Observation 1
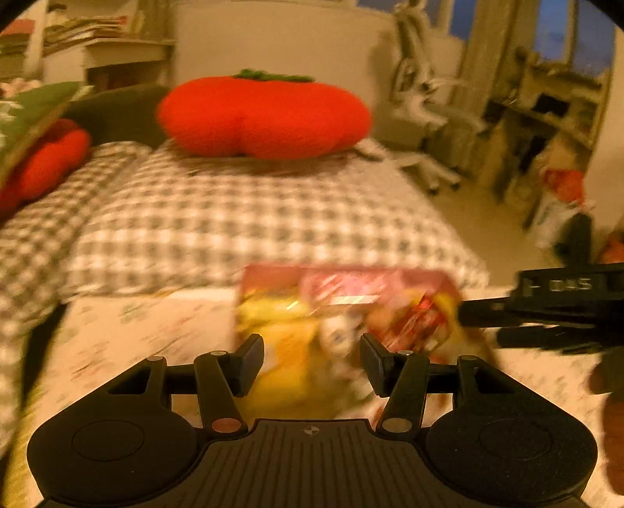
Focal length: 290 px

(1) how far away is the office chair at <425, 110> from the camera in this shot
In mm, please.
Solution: 1258 mm
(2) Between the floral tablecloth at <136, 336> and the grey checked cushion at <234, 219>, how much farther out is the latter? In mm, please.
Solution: 65 mm
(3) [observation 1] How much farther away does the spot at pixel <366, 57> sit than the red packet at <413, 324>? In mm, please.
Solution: 1353 mm
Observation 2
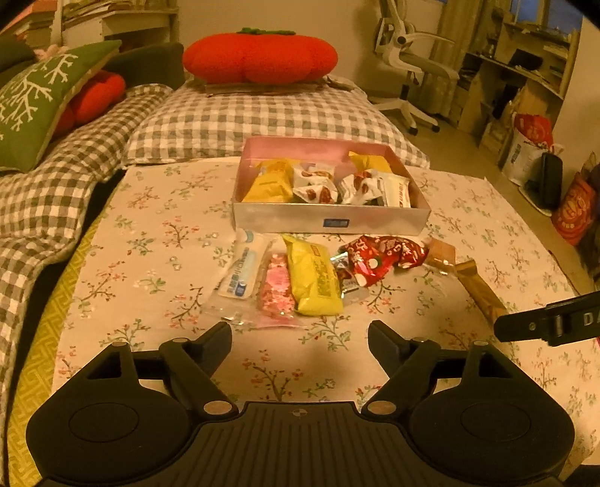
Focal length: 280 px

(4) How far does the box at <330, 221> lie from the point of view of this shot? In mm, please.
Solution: 331 mm
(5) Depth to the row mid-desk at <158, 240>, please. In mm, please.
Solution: 311 mm
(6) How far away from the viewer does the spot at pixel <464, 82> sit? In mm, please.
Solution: 1630 mm
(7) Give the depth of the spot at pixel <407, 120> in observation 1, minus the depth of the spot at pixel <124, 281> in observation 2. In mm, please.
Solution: 1636 mm
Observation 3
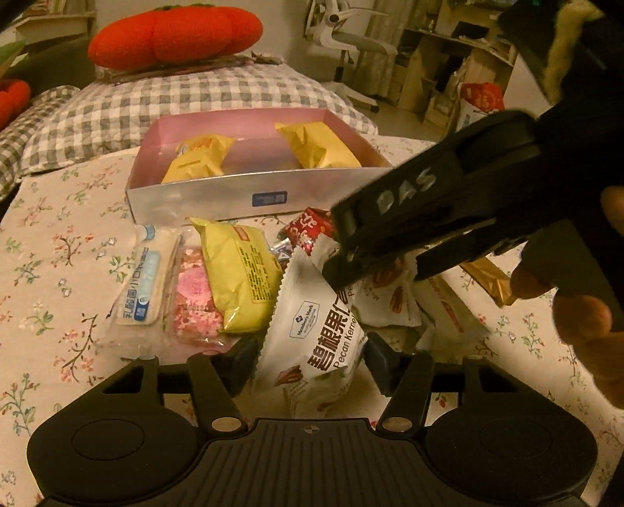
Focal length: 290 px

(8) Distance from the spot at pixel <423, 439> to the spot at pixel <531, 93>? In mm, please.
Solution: 2064 mm
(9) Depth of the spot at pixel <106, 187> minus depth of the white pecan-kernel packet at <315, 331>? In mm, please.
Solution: 130 mm
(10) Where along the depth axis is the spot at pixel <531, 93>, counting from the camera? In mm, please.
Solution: 1161 mm
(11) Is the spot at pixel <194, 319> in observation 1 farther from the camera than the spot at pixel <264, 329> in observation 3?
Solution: yes
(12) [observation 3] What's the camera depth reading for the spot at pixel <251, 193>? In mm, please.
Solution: 236 mm
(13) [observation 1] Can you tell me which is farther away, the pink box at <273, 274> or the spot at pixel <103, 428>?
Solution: the pink box at <273, 274>
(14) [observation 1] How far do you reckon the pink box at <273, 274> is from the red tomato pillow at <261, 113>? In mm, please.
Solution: 206 mm
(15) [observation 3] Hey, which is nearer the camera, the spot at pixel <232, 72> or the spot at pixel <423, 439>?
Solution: the spot at pixel <423, 439>
